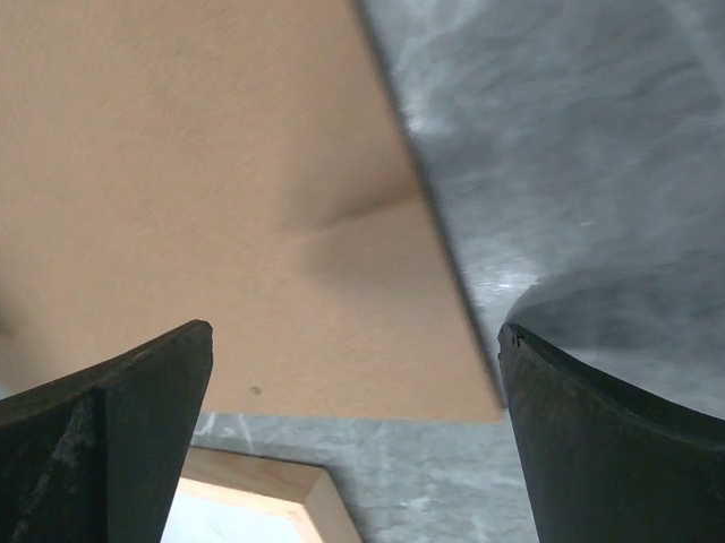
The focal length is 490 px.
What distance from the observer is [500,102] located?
11.8 cm

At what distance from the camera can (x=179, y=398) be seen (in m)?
0.125

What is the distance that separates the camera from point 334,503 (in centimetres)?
23.5

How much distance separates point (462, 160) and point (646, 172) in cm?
4.4

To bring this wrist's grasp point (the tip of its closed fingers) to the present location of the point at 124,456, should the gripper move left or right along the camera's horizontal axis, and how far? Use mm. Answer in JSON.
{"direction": "left", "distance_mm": 44}

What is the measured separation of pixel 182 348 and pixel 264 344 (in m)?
0.081

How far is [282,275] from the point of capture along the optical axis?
181mm

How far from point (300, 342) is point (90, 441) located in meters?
0.111

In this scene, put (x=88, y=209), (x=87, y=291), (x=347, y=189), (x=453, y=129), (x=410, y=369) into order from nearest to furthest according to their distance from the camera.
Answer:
(x=453, y=129) → (x=347, y=189) → (x=410, y=369) → (x=88, y=209) → (x=87, y=291)

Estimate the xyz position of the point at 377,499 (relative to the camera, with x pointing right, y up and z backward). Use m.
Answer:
(0.007, -0.106, -0.228)

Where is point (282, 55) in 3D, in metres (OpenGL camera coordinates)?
(-0.022, 0.060, -0.137)

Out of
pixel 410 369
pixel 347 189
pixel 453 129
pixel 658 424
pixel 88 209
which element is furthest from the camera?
pixel 88 209

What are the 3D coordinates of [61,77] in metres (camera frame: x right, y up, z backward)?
(-0.113, 0.073, -0.185)

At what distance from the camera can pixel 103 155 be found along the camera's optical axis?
19.6 centimetres

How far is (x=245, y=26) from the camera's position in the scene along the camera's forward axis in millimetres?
138

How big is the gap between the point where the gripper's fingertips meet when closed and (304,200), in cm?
4.5

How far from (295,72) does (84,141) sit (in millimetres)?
109

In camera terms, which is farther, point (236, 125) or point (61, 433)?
point (236, 125)

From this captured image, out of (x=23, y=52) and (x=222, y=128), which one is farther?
(x=23, y=52)

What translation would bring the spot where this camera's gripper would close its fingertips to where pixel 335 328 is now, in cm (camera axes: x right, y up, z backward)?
(-0.7, -0.3, -3.3)

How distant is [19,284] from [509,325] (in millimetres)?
283

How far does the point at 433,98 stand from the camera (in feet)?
0.412

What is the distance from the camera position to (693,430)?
6.9 cm

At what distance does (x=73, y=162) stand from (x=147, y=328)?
0.084 meters

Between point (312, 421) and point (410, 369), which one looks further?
point (312, 421)

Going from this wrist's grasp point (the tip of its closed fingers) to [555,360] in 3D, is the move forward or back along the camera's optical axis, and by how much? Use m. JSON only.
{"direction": "back", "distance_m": 0.042}

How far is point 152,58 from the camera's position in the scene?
159mm
